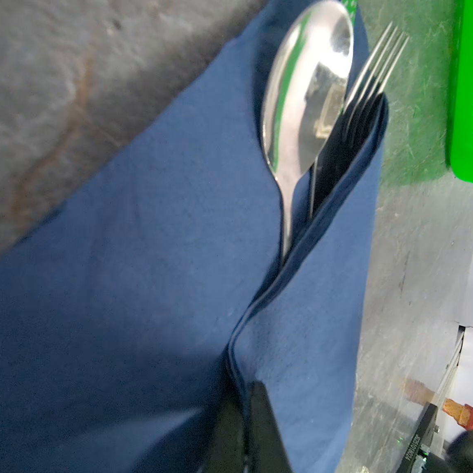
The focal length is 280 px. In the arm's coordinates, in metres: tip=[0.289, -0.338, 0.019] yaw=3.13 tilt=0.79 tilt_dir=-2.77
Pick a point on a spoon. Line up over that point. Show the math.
Spoon: pixel (305, 98)
Spot straight below the gripper: (236, 402)
Error right in the image ~ 0.016 m
Error up in the image ~ 0.089 m
Image right, in the arm's axes = (cos(yaw), sin(yaw)) = (cos(3.13), sin(3.13)) = (-1.000, 0.012)
Image up, in the arm's axes = (-sin(yaw), cos(yaw)) = (-0.012, -1.000)
Move = error right * image right + error up * image up = 0.016 * (-1.000, 0.012) + 0.089 * (-0.012, -1.000) = (-0.017, -0.089) m
Target = tip + move = (0.289, -0.338) + (-0.017, -0.089) = (0.272, -0.427) m
Distance to move = sqrt((-0.017)**2 + (-0.089)**2) = 0.091 m
Lined up before the move (within 0.02 m)? 0.091 >= 0.02, so no
